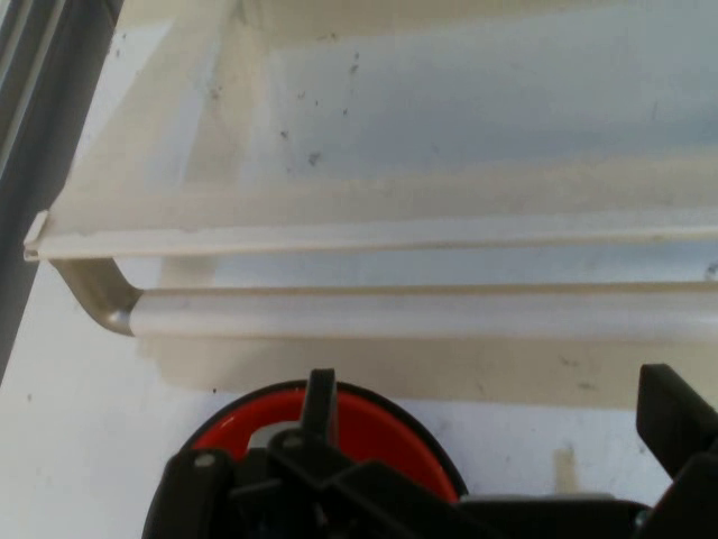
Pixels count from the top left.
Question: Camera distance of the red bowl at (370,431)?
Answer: About 11.9 inches.

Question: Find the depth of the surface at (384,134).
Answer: About 15.6 inches.

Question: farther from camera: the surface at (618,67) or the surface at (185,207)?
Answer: The surface at (618,67).

